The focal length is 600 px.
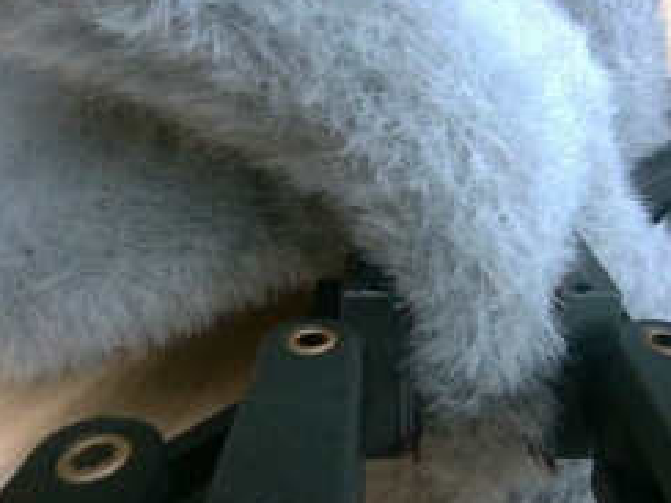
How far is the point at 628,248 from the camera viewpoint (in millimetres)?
95

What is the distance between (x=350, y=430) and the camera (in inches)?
2.29

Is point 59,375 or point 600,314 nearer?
point 600,314

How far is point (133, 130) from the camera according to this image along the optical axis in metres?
0.102

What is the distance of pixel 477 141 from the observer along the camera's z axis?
0.234 ft

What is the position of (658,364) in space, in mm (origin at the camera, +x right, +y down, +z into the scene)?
(36, 13, 63)

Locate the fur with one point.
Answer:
(364,105)

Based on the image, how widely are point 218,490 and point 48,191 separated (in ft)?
0.224

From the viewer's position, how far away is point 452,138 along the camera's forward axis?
0.071 meters

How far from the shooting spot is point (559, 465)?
3.19 inches

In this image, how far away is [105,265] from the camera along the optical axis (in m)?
0.099

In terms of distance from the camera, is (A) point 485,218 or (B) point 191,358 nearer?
(A) point 485,218

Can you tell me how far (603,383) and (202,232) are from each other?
65 millimetres

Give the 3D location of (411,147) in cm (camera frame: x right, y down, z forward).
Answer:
(0.9, -1.2, 7.1)

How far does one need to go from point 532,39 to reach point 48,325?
0.084 meters

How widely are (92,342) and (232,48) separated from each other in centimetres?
5.5

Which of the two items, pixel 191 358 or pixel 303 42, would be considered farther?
pixel 191 358

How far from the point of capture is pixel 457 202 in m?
0.071
